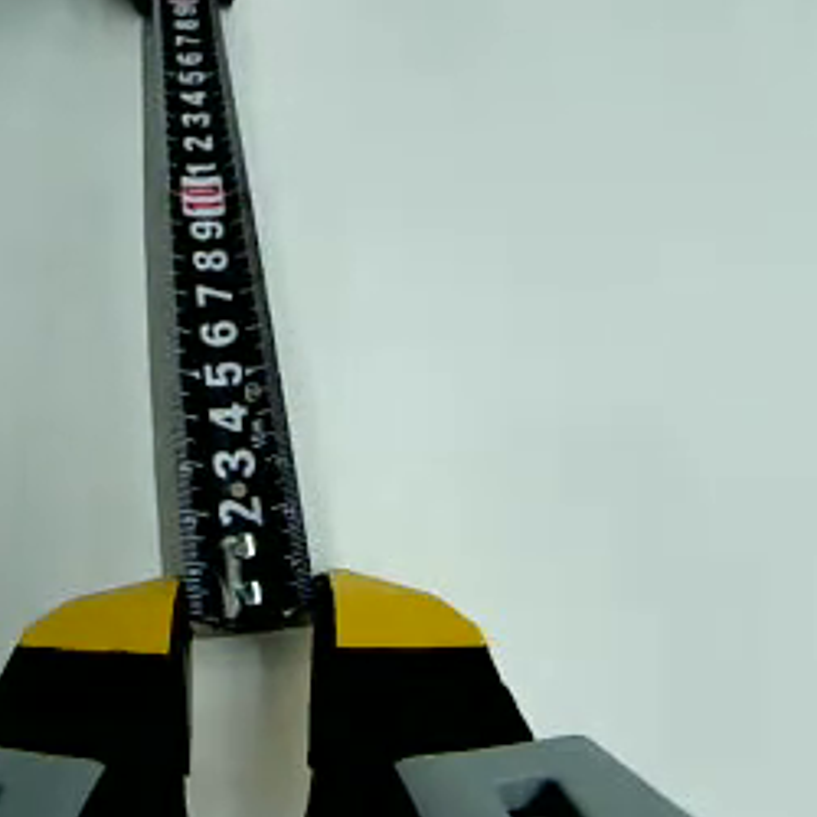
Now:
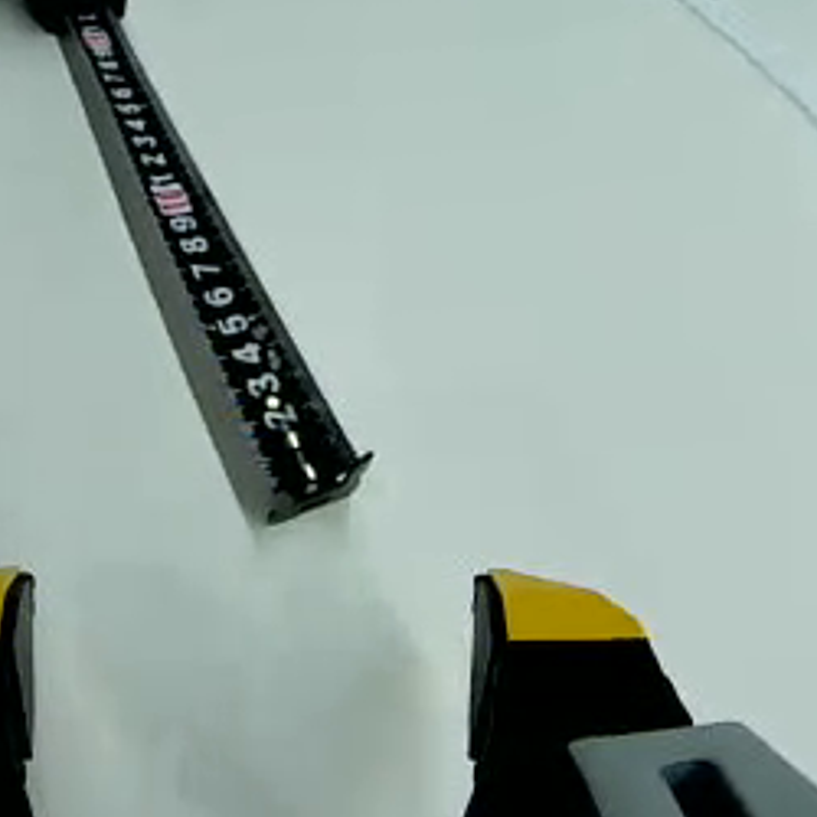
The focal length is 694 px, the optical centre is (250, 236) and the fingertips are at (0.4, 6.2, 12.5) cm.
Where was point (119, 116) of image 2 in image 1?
[174, 86]
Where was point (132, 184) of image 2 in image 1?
[161, 172]
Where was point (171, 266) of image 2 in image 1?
[170, 284]
